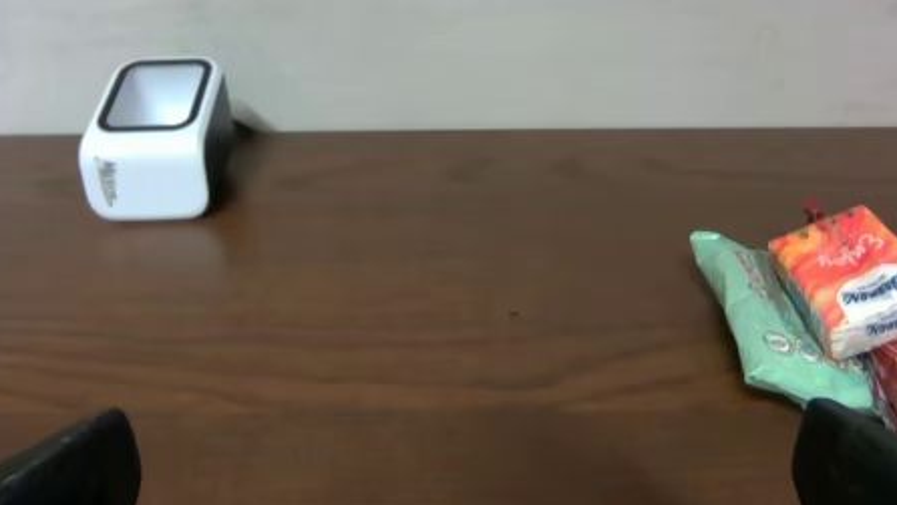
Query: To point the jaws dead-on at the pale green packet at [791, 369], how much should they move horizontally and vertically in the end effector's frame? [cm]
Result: 15.9 cm right and 11.9 cm down
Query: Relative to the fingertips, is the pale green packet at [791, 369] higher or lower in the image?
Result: higher
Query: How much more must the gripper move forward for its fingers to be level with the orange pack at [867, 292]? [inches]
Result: 7.7 in
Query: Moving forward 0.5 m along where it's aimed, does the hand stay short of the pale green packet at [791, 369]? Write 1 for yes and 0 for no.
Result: 0
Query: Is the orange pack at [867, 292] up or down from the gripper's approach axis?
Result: down
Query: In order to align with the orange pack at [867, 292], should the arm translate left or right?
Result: right
